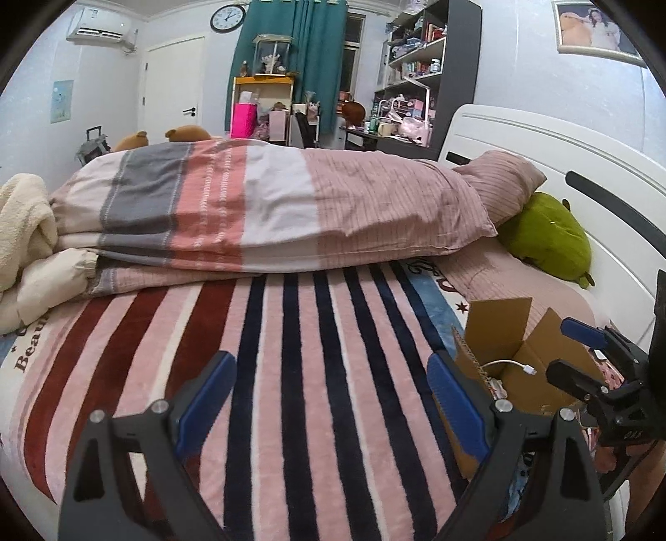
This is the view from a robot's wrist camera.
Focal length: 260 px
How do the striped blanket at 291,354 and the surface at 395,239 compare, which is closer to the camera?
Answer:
The striped blanket at 291,354.
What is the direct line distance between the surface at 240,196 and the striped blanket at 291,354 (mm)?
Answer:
347 mm.
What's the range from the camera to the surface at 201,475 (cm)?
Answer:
20.7 cm.
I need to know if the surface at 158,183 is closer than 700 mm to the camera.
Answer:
Yep.
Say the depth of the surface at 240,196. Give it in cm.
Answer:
50.6 cm.
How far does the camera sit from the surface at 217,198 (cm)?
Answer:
49.2 cm.
